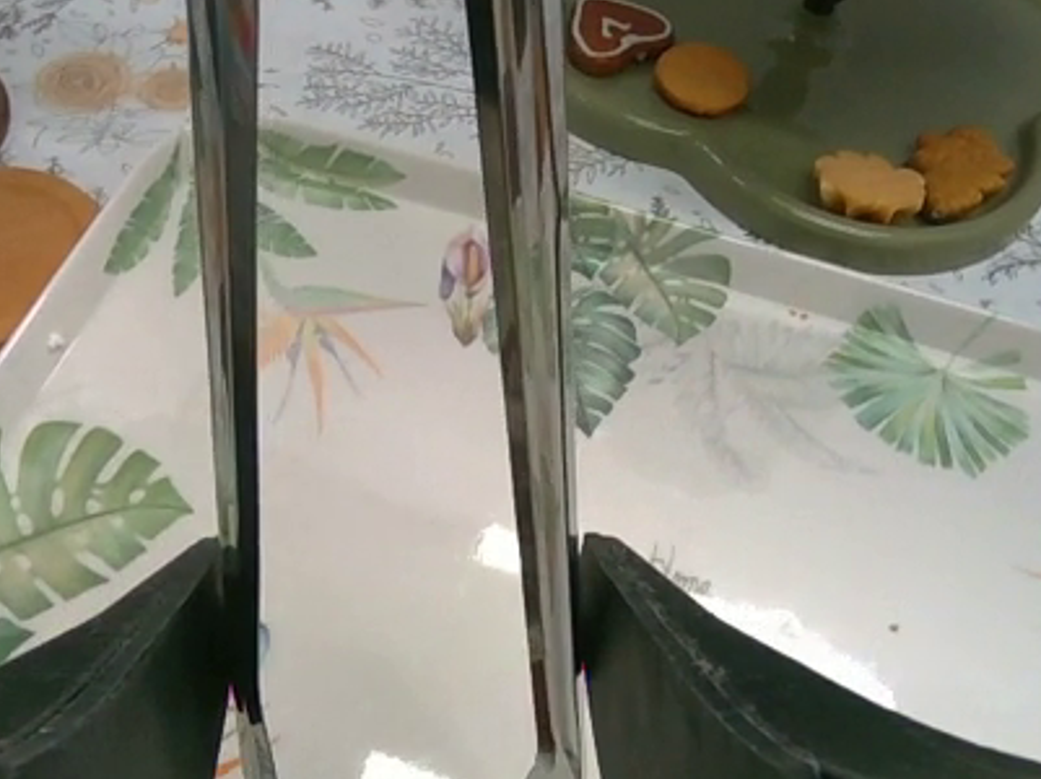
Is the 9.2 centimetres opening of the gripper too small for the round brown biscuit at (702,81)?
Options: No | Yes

No

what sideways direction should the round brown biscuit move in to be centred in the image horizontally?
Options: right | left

left

